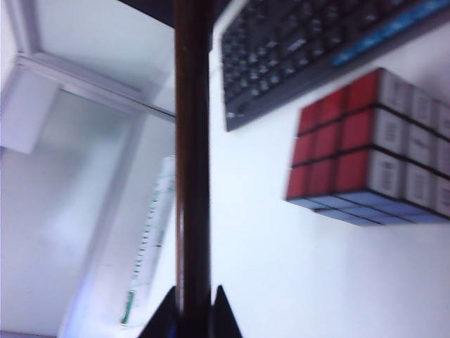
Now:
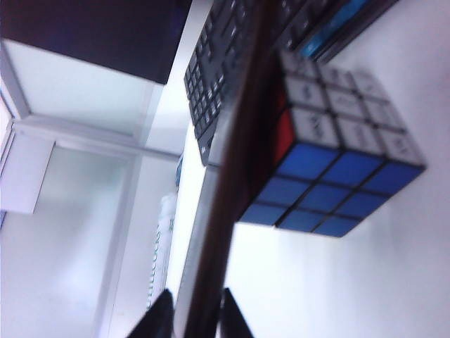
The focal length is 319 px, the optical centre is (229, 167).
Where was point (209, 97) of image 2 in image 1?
[250, 62]
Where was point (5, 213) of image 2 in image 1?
[3, 148]
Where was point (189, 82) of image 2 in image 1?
[226, 43]
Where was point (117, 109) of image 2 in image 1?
[132, 61]
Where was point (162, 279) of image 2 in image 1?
[158, 236]
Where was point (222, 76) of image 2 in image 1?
[272, 42]
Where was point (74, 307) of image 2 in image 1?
[63, 253]
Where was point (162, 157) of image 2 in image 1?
[167, 118]
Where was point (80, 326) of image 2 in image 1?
[66, 272]
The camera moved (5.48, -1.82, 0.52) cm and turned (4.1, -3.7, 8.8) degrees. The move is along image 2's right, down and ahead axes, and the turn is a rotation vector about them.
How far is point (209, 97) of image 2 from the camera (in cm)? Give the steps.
In image 1: (250, 62)
Lens distortion: small
Corrected for the turn = (250, 62) rotated by (-4.1, 3.7, -8.8) degrees = (256, 83)
Shift in x = 256 - 209 = 47 px
Pixels from centre = 256 - 229 = 27 px
Depth = (focal length × move right - pixels from centre × move ahead) / shift = (319 × 5.48 - 27 × 0.52) / 47 = (1748.12 - 14.04) / 47 = 1734.08 / 47 = 36.9 cm
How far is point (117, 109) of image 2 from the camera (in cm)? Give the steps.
In image 1: (132, 61)
Lens distortion: small
Corrected for the turn = (132, 61) rotated by (-4.1, 3.7, -8.8) degrees = (143, 101)
Shift in x = 143 - 117 = 26 px
Pixels from centre = 143 - 229 = -86 px
Depth = (focal length × move right - pixels from centre × move ahead) / shift = (319 × 5.48 - (-86) × 0.52) / 26 = (1748.12 - (-44.72)) / 26 = 1792.84 / 26 = 69.0 cm
